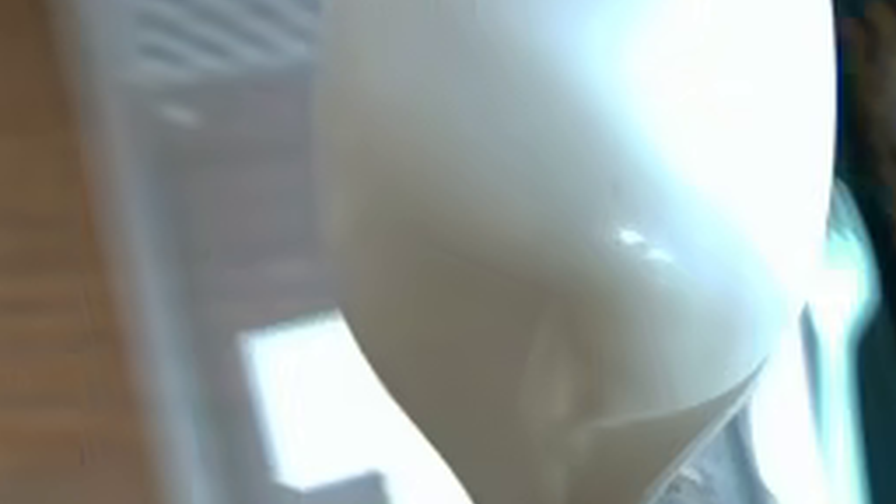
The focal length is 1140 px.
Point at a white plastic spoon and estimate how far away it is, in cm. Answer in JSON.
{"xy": [579, 1], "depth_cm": 7.7}
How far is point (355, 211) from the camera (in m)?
0.084
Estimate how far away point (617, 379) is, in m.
0.084
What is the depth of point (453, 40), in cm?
7.8
